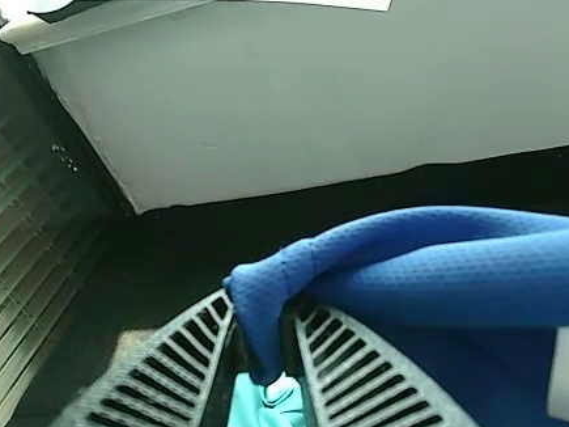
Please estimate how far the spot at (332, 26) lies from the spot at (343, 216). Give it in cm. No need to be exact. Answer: around 21 cm
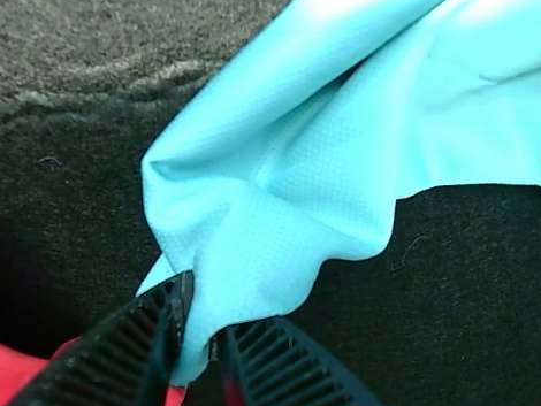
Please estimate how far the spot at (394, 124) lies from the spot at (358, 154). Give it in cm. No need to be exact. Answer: around 1 cm
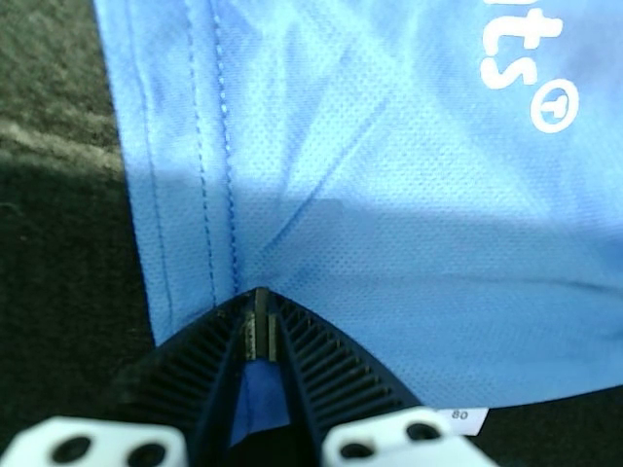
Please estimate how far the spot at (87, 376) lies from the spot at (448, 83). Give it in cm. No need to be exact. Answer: around 14 cm
